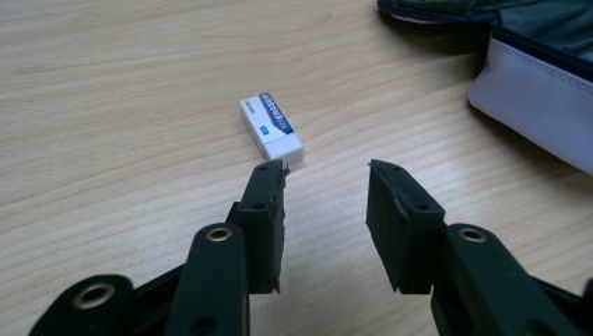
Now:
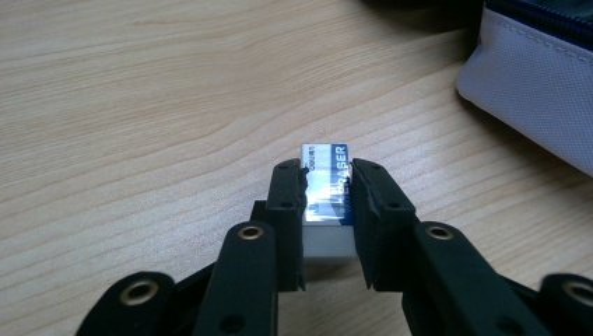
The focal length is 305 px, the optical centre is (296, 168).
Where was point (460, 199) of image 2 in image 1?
[471, 182]
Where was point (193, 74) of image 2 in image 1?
[254, 79]
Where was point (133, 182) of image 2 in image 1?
[214, 159]
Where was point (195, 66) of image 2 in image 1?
[254, 73]
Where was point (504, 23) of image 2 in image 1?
[506, 49]
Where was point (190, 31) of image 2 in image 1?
[248, 45]
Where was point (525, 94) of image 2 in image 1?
[522, 103]
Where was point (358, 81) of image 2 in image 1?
[388, 91]
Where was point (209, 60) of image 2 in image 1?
[265, 69]
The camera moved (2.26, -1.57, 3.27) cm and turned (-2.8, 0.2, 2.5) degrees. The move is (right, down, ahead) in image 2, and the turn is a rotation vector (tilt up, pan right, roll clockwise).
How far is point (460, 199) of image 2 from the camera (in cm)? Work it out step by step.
Match in image 1: (471, 182)
Lens distortion: small
Without the rotation = (471, 182) rotated by (2.8, -0.2, -2.5) degrees = (470, 159)
Shift in y = 159 - 199 = -40 px
Pixels from centre = 159 - 168 = -9 px
Depth = (focal length * move down - pixels from centre * move ahead) / shift = (305 * (-1.57) - (-9) * 3.27) / (-40) = (-478.85 - (-29.43)) / (-40) = -449.42 / (-40) = 11.2 cm
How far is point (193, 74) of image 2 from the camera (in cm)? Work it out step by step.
Match in image 1: (254, 79)
Lens distortion: small
Without the rotation = (254, 79) rotated by (2.8, -0.2, -2.5) degrees = (248, 65)
Shift in x = 248 - 193 = 55 px
Pixels from centre = 248 - 296 = -48 px
Depth = (focal length * move right - pixels from centre * move ahead) / shift = (305 * 2.26 - (-48) * 3.27) / 55 = (689.3 - (-156.96)) / 55 = 846.26 / 55 = 15.4 cm
